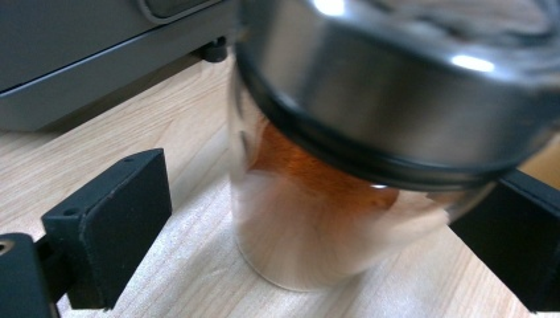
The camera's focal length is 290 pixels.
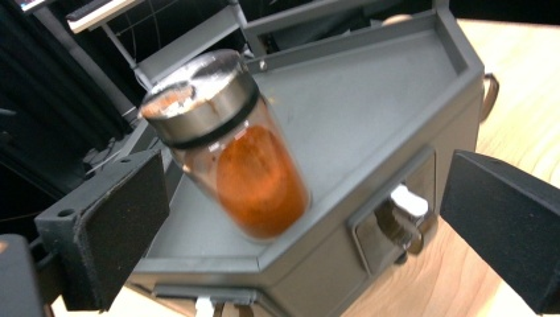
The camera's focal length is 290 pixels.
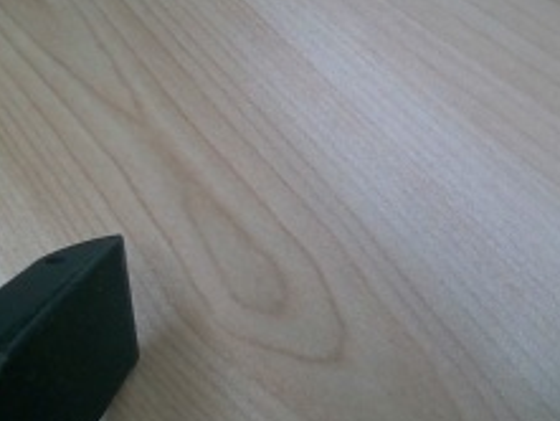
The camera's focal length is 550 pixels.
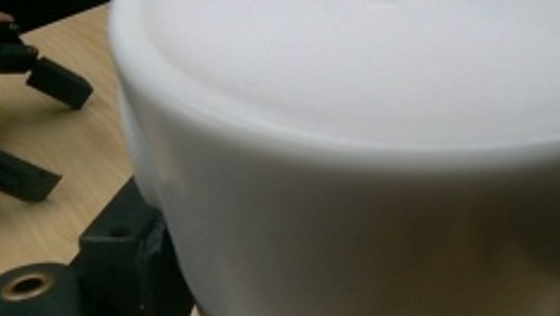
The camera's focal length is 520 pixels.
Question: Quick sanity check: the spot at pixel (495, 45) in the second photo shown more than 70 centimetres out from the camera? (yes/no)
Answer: No

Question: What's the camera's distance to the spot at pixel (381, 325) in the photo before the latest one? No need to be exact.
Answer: Looks like 13 centimetres.

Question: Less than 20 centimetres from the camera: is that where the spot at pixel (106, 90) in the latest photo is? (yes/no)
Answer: No

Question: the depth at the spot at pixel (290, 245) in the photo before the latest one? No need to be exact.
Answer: Its depth is about 14 centimetres.

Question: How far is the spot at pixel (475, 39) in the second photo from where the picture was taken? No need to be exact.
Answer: It's roughly 40 centimetres from the lens.

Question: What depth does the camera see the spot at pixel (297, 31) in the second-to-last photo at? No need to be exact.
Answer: The depth is 17 centimetres.

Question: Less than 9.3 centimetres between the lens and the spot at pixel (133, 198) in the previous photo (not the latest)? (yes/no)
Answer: No

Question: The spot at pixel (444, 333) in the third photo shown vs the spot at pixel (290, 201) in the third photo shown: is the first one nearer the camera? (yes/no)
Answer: Yes

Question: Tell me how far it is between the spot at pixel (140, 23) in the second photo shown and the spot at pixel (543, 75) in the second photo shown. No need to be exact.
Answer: I'd say 253 centimetres.

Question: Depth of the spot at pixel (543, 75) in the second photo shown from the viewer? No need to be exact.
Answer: Estimated at 32 centimetres.

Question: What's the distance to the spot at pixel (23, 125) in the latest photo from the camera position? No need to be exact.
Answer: That's 34 centimetres.

